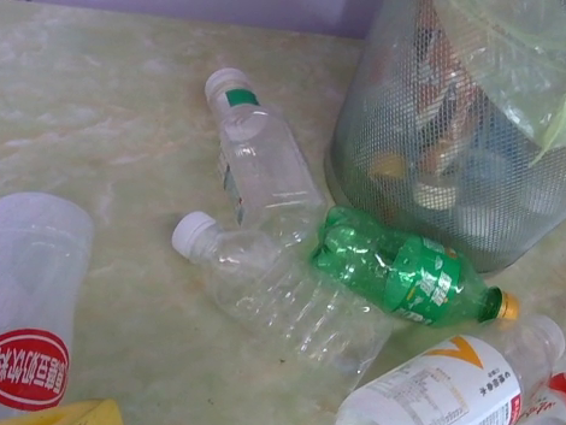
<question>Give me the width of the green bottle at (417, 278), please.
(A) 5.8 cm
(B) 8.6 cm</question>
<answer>A</answer>
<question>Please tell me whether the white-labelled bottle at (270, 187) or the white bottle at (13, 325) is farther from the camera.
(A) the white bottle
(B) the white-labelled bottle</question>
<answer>B</answer>
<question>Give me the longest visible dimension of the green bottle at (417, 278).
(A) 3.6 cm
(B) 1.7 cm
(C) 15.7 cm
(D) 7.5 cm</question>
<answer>C</answer>
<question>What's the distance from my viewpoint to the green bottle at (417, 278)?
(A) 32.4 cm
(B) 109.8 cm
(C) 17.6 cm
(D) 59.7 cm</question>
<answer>A</answer>
